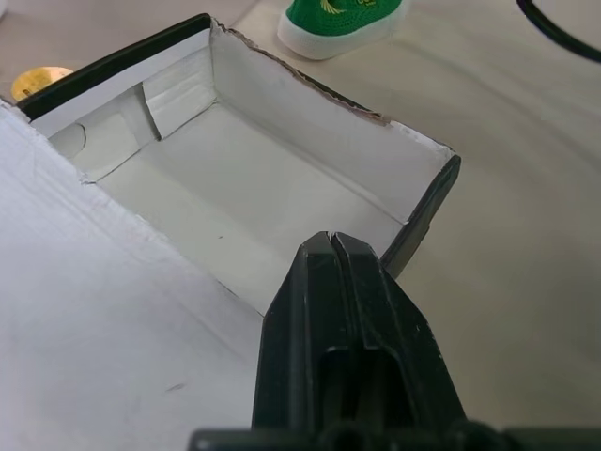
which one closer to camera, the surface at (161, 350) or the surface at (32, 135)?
the surface at (161, 350)
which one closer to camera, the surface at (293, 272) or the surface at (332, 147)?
the surface at (293, 272)
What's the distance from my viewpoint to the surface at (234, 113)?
187 millimetres
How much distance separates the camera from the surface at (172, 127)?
177 millimetres
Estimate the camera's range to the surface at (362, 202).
170 millimetres
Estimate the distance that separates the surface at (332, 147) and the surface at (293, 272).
101 millimetres
